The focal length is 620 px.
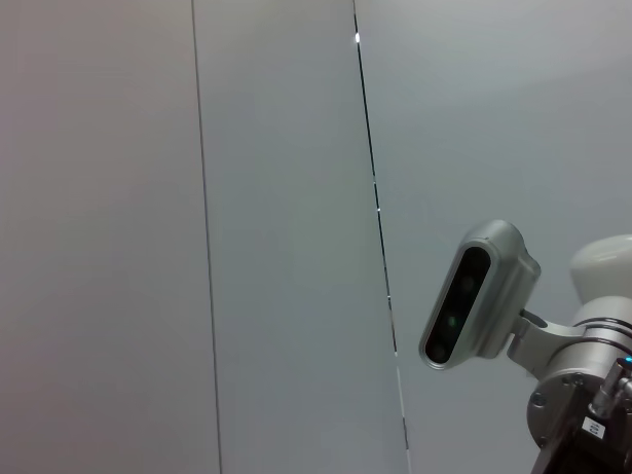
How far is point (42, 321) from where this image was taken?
0.436 m

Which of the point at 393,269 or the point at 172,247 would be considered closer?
the point at 172,247

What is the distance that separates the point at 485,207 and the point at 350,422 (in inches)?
13.20

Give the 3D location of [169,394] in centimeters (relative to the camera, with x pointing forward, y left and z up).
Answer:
(52.5, 12.3, -13.2)

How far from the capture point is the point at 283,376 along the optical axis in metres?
0.668

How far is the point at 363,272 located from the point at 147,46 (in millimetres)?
426

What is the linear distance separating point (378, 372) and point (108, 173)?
0.488 m

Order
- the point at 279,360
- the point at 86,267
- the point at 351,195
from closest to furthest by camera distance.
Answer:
the point at 86,267 → the point at 279,360 → the point at 351,195

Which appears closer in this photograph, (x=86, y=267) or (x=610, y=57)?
(x=86, y=267)

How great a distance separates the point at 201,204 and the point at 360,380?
0.342m

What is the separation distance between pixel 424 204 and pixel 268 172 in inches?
10.95

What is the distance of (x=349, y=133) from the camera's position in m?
0.900

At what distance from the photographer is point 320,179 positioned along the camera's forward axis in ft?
2.645

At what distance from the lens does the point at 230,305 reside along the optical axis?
0.614 meters

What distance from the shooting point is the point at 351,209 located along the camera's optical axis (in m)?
0.868

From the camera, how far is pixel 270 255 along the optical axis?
0.686 meters

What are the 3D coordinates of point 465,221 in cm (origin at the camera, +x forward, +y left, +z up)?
(86.2, -20.5, 2.1)

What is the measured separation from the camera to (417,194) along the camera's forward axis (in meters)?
0.896

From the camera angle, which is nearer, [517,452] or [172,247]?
[172,247]

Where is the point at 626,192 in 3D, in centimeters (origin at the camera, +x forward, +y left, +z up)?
(77.8, -38.1, 5.4)

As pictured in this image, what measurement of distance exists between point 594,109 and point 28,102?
2.136ft

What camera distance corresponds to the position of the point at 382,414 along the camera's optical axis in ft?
2.762

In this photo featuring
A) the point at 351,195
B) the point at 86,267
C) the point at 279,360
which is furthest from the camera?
the point at 351,195
